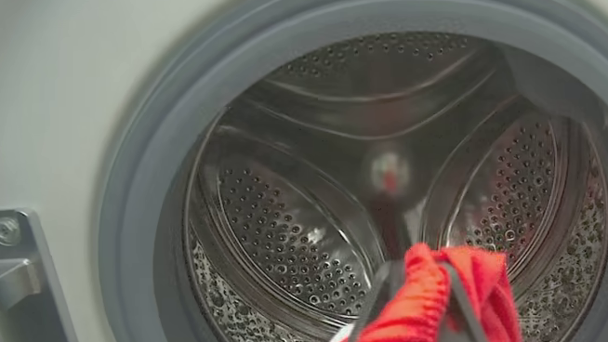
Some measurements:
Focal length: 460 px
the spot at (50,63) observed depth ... 0.213 meters
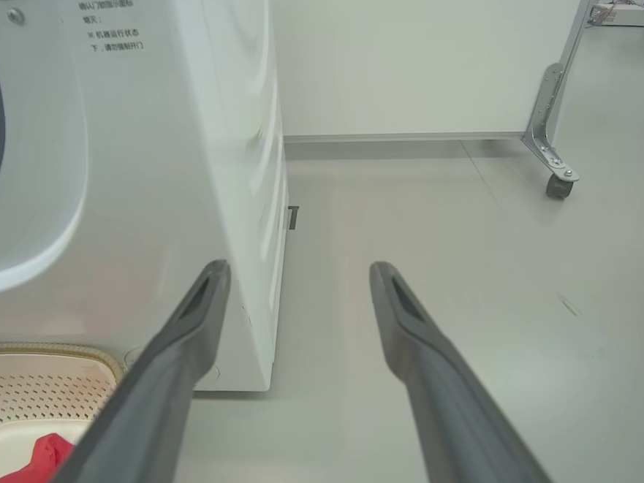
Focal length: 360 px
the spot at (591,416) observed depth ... 0.444 meters
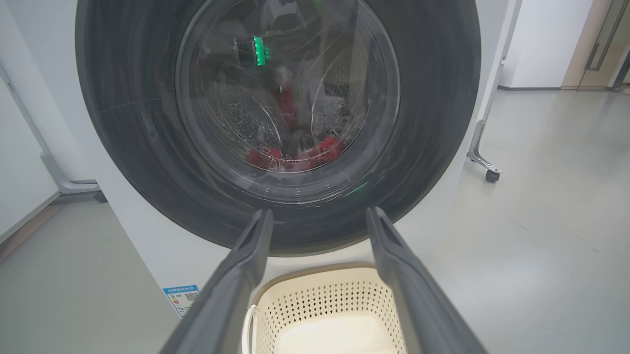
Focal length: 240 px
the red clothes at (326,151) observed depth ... 0.347 meters
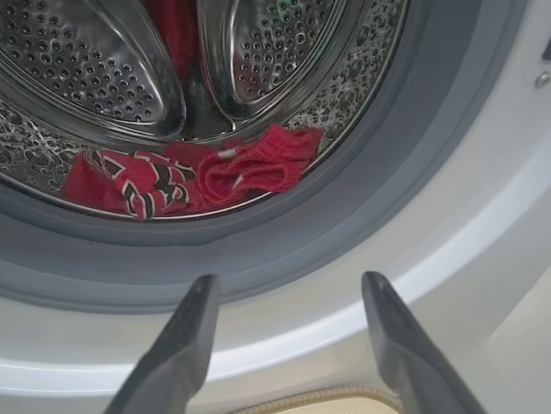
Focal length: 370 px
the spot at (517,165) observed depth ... 0.220 meters
